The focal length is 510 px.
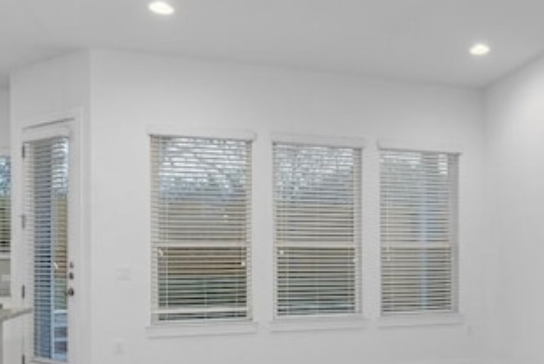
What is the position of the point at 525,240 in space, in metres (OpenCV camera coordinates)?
(2.37, 0.53, 4.43)

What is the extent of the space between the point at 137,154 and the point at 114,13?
46.7 inches

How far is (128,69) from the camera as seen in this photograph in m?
5.06

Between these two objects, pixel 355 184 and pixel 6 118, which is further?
pixel 6 118

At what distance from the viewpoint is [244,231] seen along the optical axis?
501 cm

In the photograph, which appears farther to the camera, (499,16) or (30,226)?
(30,226)

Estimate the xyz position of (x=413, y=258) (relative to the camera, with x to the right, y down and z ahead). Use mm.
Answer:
(1481, 792, 5153)

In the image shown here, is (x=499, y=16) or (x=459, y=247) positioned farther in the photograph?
(x=459, y=247)

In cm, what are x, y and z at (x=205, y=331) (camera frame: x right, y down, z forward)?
(-59, 138, 477)

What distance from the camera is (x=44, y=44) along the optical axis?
506 cm

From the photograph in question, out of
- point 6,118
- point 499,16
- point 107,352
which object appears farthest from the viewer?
point 6,118

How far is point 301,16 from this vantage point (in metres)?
4.12

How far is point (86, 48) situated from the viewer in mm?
5073

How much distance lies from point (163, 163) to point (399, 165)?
2.28 metres

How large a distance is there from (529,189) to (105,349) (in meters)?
4.06

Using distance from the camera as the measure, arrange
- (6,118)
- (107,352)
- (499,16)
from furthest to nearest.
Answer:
(6,118) > (107,352) > (499,16)

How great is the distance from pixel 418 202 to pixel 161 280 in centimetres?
264

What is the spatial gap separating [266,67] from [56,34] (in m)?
1.70

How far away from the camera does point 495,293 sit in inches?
192

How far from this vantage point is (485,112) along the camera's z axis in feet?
17.5

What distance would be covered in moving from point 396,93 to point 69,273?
3.52m

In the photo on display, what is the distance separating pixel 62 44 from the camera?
5037mm

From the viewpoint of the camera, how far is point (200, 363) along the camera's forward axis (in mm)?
4736
